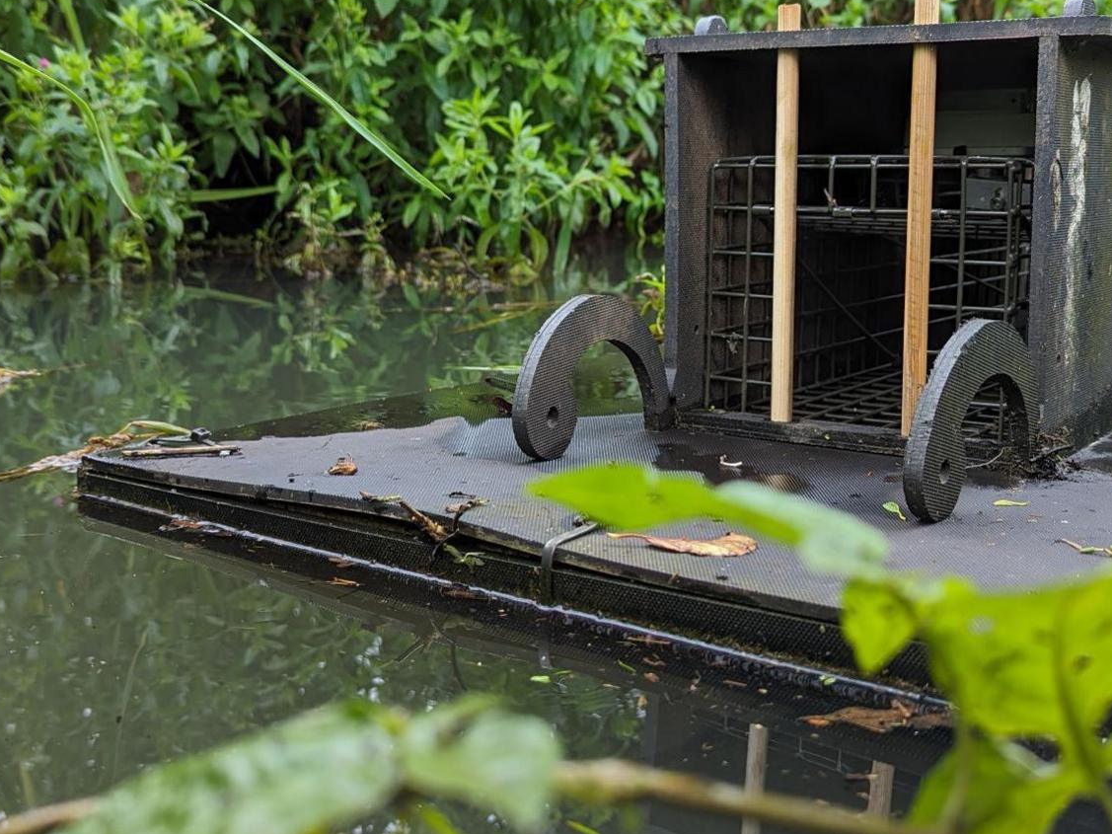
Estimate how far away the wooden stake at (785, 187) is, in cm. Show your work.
Edge pixels: (790, 4), (780, 422)
True span ≈ 21.9 cm
Span in pixels = √((790 - 780)² + (422 - 4)²) = 418 px
Focal length ≈ 2370 px
Depth = focal length · true span / span in pixels = 2370 · 21.9 / 418 = 124.2 cm
